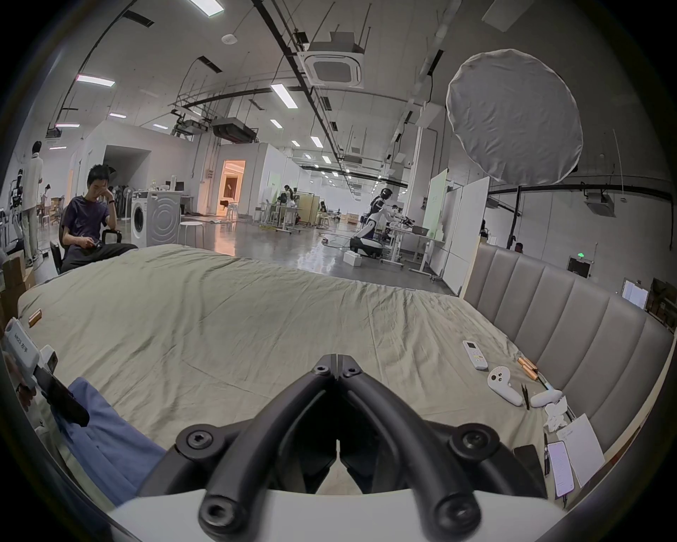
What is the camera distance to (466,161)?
17.364 feet

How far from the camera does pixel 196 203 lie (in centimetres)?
574.4

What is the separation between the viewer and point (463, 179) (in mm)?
5563

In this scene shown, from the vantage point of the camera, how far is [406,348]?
524mm

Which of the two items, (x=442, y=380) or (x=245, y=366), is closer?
(x=245, y=366)

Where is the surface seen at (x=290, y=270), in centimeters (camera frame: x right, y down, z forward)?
(-24.7, -0.6, 99.9)

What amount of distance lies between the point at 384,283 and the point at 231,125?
21.854 ft

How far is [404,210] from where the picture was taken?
5601mm

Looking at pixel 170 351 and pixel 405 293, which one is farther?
pixel 405 293

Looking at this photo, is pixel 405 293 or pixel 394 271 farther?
pixel 394 271

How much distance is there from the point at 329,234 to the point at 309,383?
5.979m

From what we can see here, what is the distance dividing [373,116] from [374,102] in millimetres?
630

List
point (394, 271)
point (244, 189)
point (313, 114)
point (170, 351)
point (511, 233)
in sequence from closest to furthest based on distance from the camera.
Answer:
point (170, 351)
point (511, 233)
point (394, 271)
point (313, 114)
point (244, 189)

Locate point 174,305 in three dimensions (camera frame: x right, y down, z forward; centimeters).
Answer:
(-49.8, 10.1, 46.6)

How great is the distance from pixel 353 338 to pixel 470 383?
0.351m

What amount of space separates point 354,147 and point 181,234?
711.0cm

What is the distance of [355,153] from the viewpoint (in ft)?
23.326

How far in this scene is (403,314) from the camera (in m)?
0.729

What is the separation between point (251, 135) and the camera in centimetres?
564.5

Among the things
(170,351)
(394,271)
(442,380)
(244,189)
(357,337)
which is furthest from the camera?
(244,189)

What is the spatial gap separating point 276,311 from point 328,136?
24.321 feet

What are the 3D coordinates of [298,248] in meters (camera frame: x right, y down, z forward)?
(-0.819, -0.454, 3.944)

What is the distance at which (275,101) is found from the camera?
484.1cm
